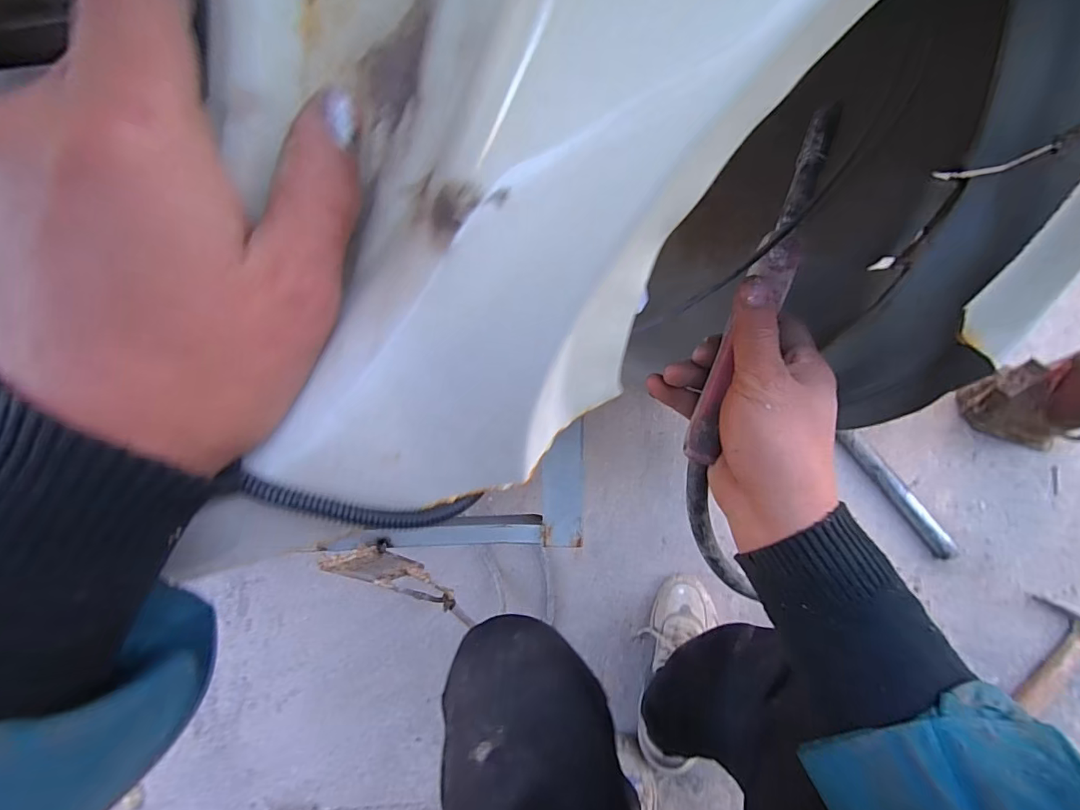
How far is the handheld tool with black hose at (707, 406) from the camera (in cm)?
31.1
